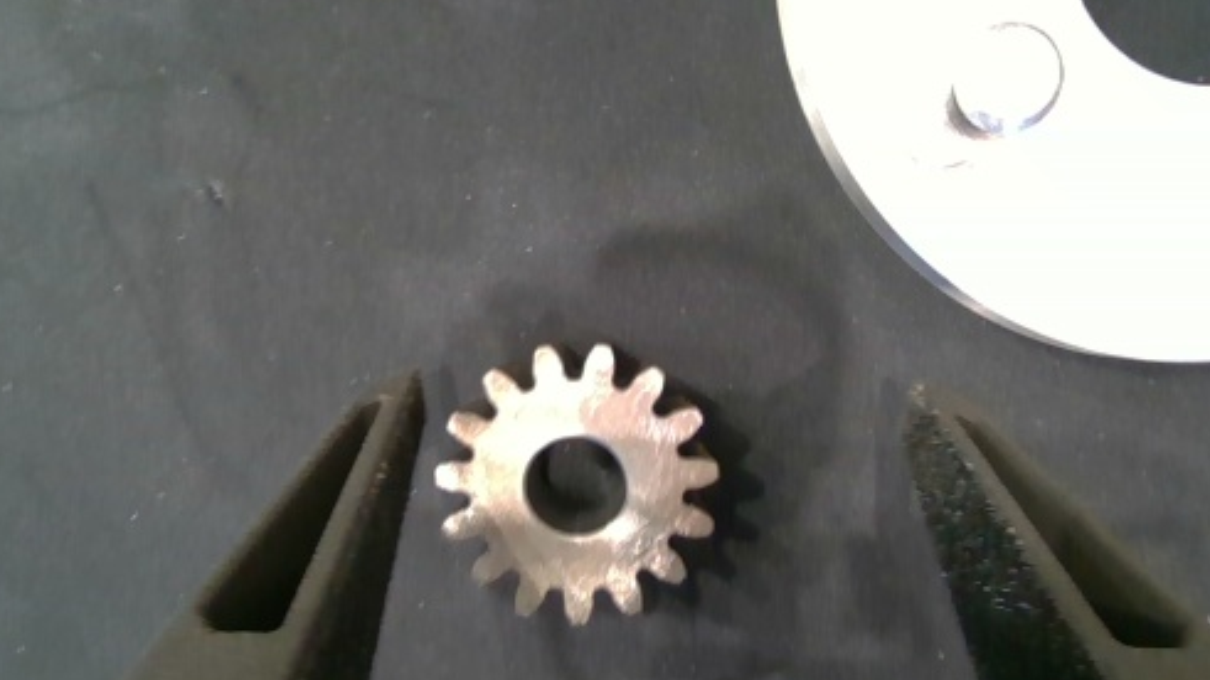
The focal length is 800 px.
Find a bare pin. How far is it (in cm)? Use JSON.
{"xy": [1001, 87], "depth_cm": 11.0}
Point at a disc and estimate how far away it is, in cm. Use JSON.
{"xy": [1142, 255], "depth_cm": 12.9}
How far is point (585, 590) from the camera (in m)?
0.119
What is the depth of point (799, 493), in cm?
14.2
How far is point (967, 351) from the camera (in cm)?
13.8
